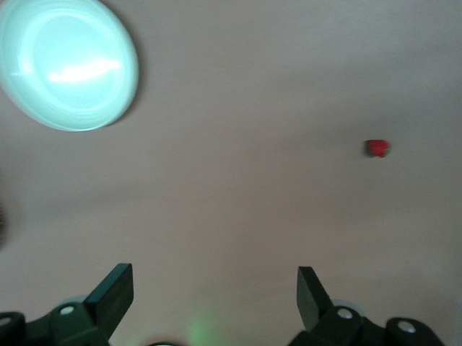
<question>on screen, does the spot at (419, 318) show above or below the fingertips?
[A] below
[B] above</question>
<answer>A</answer>
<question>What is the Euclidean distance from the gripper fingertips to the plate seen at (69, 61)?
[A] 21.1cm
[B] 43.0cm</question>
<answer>B</answer>
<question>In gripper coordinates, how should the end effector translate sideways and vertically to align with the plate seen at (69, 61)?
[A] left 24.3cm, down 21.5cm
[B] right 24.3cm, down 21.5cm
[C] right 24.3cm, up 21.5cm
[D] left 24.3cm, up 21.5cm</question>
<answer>D</answer>
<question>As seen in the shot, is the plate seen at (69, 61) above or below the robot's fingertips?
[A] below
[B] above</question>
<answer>B</answer>
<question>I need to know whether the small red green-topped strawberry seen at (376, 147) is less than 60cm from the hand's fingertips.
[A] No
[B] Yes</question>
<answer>B</answer>
